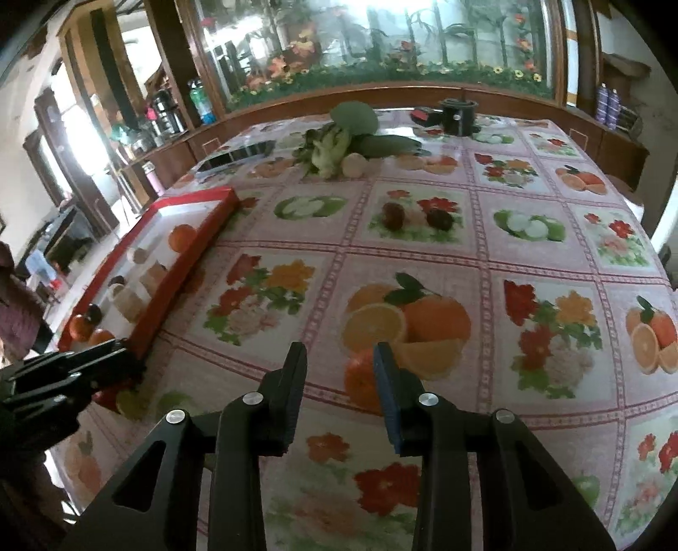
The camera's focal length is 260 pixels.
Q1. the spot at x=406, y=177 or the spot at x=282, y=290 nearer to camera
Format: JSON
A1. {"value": "spot at x=282, y=290"}

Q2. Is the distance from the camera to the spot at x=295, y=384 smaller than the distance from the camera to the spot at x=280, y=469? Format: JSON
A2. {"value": true}

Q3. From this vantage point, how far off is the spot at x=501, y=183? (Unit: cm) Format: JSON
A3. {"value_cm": 25.1}

